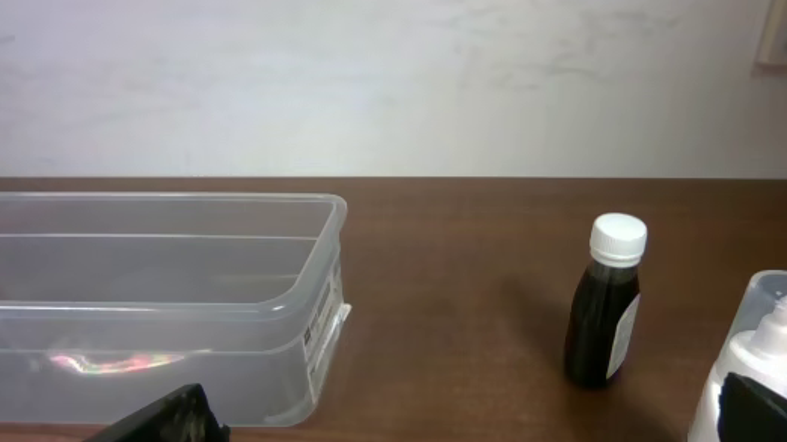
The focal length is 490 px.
How far sideways must you move the gripper to be aligned with the container at column 73, row 337 (cm)? Roughly is fine.
Best guess: 20 centimeters to the left.
Does the end effector need a leftward or rightward shift to align with the dark cylindrical bottle at column 608, row 288?
Confirmed: right.
How deep is the container at column 73, row 337 relative to the fingertips, in the gripper's pointing direction (cm)? Roughly is fine.
14 centimeters from the fingertips.
Sideways distance, fingertips to the white bottle at column 762, row 355 (cm)? Roughly is fine.
Best guess: 11 centimeters to the right.
how far forward along the gripper's pointing direction is the dark cylindrical bottle at column 608, row 288 relative to the finger tips
[cm] Roughly is fine.
Approximately 18 centimeters.
Is the white bottle at column 762, row 355 still farther away than 10 centimeters along the line the tool tip is pointing? Return a boolean.
False
